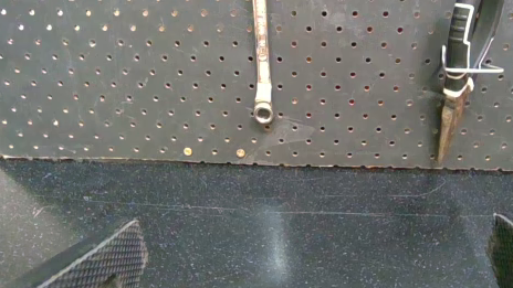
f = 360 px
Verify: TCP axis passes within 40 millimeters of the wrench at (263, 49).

No.

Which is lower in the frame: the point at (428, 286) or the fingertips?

The point at (428, 286).

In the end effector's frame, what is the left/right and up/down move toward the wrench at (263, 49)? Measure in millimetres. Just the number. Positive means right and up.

(-54, -21)

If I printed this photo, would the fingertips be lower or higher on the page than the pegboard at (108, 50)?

Lower.

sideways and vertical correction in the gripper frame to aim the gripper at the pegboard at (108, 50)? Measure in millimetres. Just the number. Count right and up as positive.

(-198, -25)

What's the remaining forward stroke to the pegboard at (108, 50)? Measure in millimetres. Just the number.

232

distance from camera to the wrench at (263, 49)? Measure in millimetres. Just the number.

314

